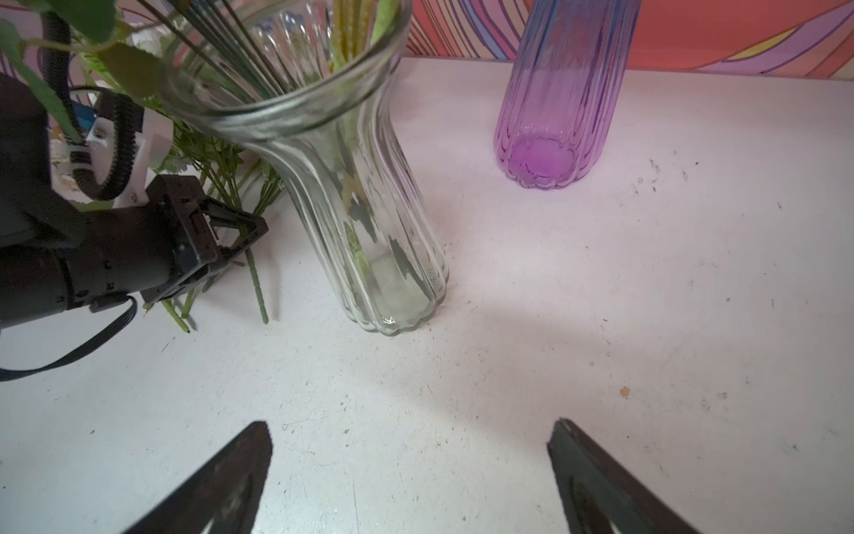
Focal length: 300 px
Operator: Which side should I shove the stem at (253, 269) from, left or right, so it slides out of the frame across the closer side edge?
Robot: Right
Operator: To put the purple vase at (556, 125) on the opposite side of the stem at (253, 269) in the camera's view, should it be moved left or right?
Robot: Left
